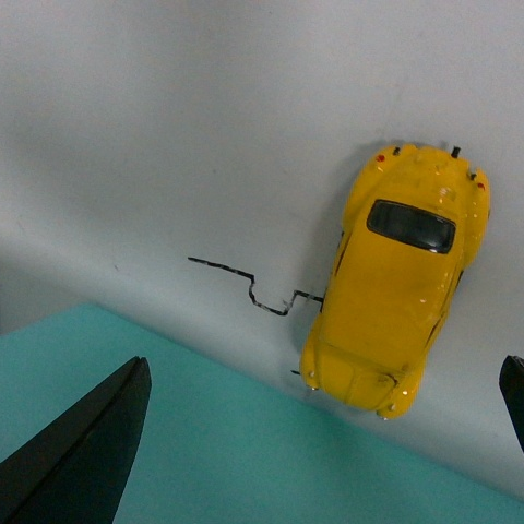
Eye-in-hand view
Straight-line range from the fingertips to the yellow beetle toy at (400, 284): two inches.
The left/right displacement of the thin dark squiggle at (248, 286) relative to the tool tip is one inch to the left.
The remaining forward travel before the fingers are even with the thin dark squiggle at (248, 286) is three inches.
